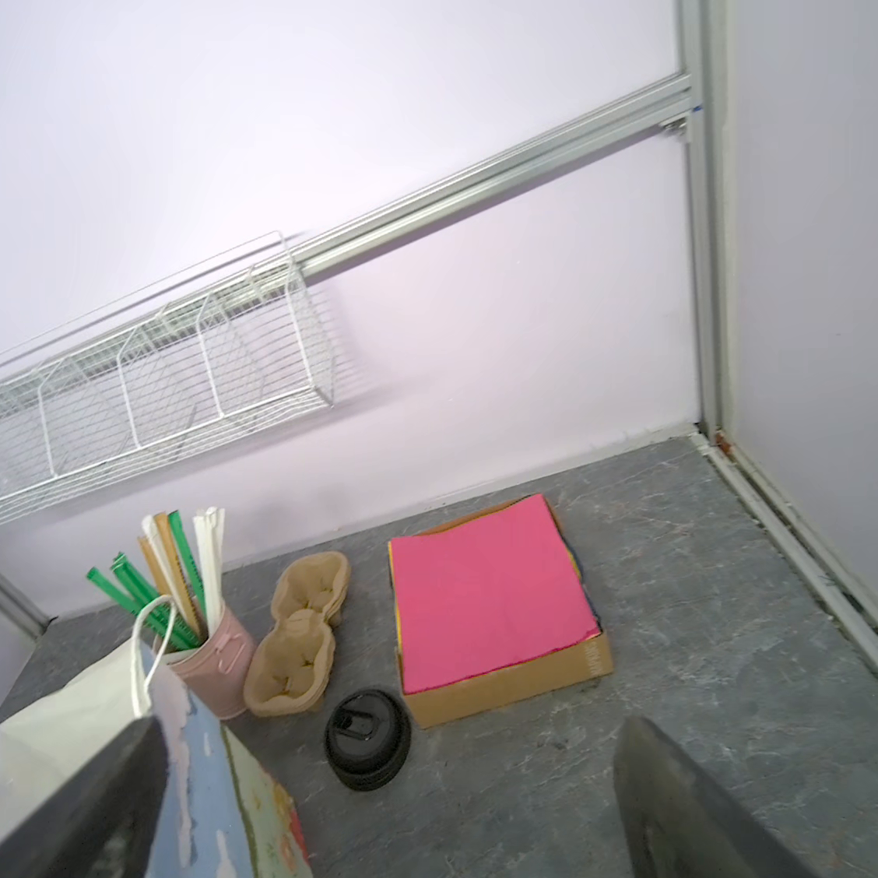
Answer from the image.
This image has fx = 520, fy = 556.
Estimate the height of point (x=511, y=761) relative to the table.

0.0cm

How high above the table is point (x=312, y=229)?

40.3cm

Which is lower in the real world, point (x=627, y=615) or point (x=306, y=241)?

Point (x=627, y=615)

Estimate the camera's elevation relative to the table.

51.1cm

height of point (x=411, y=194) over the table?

39.6cm

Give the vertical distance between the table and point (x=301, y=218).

41.9cm

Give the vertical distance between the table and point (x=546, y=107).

41.9cm

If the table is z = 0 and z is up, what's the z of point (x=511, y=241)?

30.4cm

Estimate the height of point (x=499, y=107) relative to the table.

43.6cm

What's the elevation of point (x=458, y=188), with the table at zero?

38.5cm

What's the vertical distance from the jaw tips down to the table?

42.3cm

